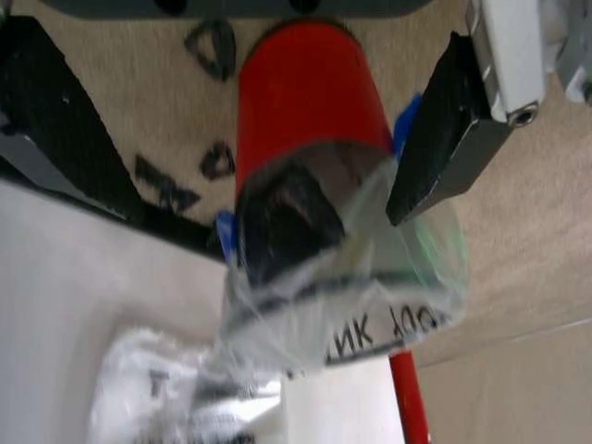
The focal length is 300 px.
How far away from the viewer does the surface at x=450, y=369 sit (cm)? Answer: 199.6 cm
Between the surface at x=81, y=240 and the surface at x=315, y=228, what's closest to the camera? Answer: the surface at x=315, y=228
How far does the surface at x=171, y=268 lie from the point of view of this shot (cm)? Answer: 54.5 cm
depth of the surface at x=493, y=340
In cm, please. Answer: 177.5 cm
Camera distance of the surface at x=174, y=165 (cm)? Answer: 50.0 cm
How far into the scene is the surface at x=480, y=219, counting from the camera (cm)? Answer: 74.1 cm
